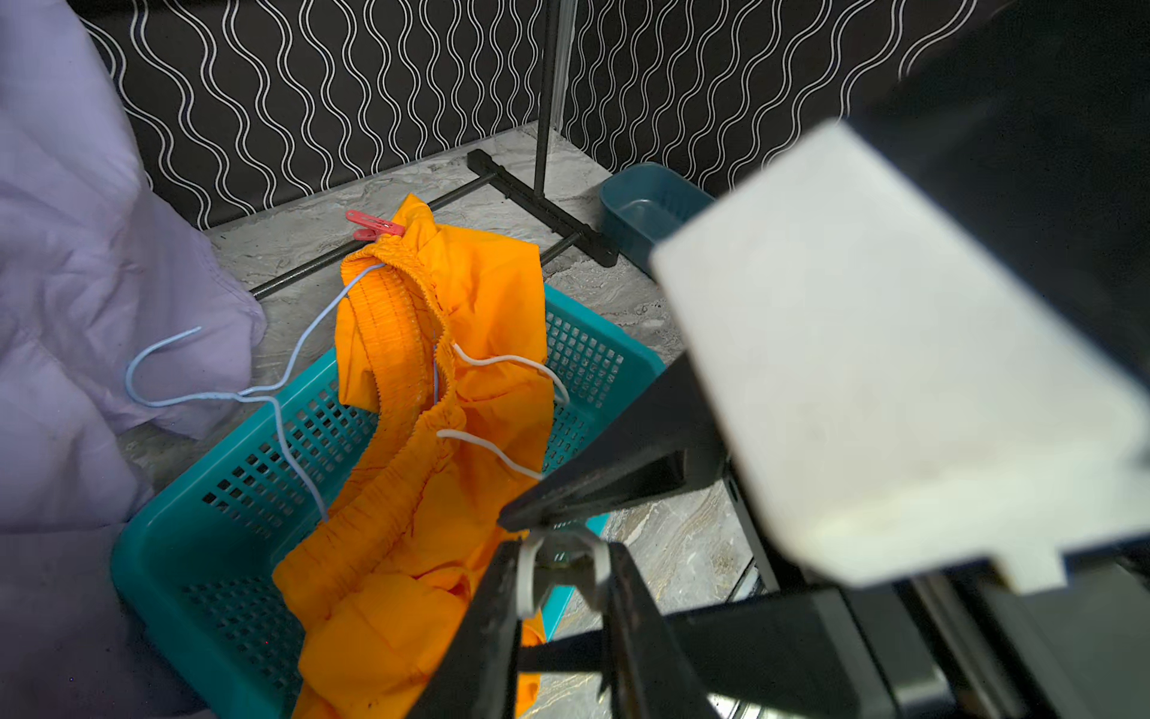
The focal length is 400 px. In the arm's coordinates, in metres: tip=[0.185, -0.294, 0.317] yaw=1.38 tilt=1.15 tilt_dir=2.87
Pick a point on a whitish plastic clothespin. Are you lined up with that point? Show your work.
Whitish plastic clothespin: at (525, 576)
Going straight down, the gripper lands at: (568, 569)
Offset right in the image ≈ -0.011 m
Offset up in the image ≈ -0.003 m
Image right, in the arm's axes = (cos(yaw), sin(yaw)) = (cos(1.38), sin(1.38)) = (0.190, 0.982)
Image up, in the arm's axes = (-sin(yaw), cos(yaw)) = (-0.982, 0.190)
Move = offset right × image right + offset up × image up = -0.011 × (0.190, 0.982) + (-0.003) × (-0.982, 0.190) = (0.001, -0.011) m
Target = tip + move = (0.185, -0.294) + (0.001, -0.011) = (0.186, -0.305) m
Distance to move = √(0.001² + (-0.011)²) = 0.011 m
Lined up (within 0.02 m)? 0.011 < 0.02, so yes
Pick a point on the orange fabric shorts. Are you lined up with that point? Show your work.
Orange fabric shorts: at (486, 298)
Going straight down, the gripper lands at: (568, 569)
Offset right in the image ≈ -0.046 m
Offset up in the image ≈ 0.255 m
Image right, in the arm's axes = (cos(yaw), sin(yaw)) = (cos(1.38), sin(1.38)) = (0.190, 0.982)
Image up, in the arm's axes = (-sin(yaw), cos(yaw)) = (-0.982, 0.190)
Move = offset right × image right + offset up × image up = -0.046 × (0.190, 0.982) + 0.255 × (-0.982, 0.190) = (-0.259, 0.003) m
Target = tip + move = (0.185, -0.294) + (-0.259, 0.003) = (-0.074, -0.291) m
Distance to move = √((-0.259)² + 0.003²) = 0.259 m
Lined up (within 0.02 m)? 0.259 ≥ 0.02, so no
